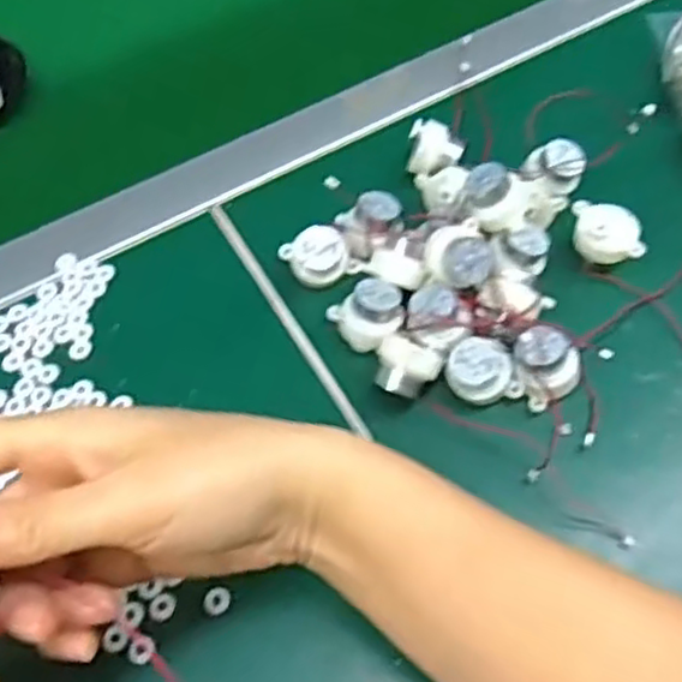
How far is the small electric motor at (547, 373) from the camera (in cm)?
40.8
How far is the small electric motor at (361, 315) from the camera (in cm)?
42.4
